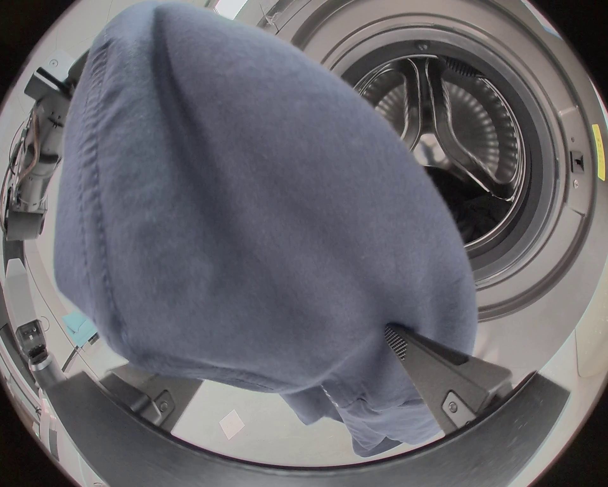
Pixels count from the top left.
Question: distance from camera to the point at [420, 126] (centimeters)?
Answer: 28.4 cm

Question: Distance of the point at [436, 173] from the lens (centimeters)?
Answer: 31.7 cm

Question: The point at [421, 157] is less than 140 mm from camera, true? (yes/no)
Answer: no

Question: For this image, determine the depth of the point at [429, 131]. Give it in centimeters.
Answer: 27.8 cm

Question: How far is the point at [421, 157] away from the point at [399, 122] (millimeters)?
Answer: 103 mm

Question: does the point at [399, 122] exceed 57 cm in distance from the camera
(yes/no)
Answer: no

